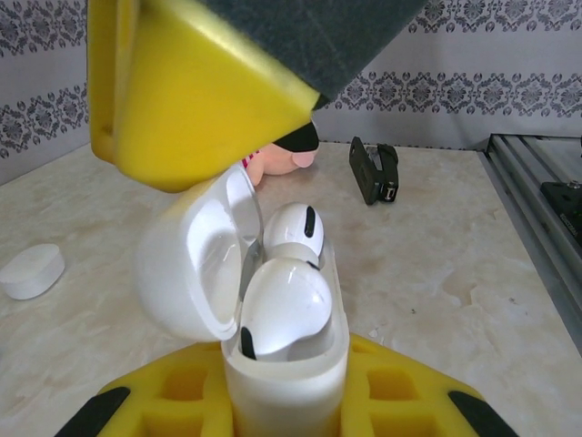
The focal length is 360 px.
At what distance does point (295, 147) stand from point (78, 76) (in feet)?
1.511

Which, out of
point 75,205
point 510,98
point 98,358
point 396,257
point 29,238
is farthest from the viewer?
point 510,98

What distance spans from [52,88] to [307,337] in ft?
2.367

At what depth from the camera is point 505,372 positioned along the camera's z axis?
243 millimetres

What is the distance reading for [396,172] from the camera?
0.462 meters

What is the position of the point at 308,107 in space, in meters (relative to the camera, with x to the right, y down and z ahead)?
(0.004, -0.020, 0.061)

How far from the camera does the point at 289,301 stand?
62 mm

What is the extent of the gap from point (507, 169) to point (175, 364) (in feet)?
1.997

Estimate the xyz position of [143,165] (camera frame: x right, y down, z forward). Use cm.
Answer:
(-2.6, -1.0, 6.6)

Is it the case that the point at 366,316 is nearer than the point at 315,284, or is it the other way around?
the point at 315,284

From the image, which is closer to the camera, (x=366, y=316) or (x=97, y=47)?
(x=97, y=47)

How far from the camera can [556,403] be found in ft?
0.733

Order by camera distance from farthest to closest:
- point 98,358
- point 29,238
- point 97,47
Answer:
point 29,238 > point 98,358 > point 97,47

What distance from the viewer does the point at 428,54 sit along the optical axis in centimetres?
60.7

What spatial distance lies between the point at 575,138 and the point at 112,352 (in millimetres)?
755

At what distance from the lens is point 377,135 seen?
0.701 m

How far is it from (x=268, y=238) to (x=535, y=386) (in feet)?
0.814

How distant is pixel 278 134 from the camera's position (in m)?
0.064

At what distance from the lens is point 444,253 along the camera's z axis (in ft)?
1.171

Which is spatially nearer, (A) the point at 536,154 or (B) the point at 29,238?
(B) the point at 29,238

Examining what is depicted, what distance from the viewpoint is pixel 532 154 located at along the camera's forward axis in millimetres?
565

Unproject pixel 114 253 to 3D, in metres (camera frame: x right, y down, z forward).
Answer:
(-0.182, 0.034, 0.379)

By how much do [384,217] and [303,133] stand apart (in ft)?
0.540
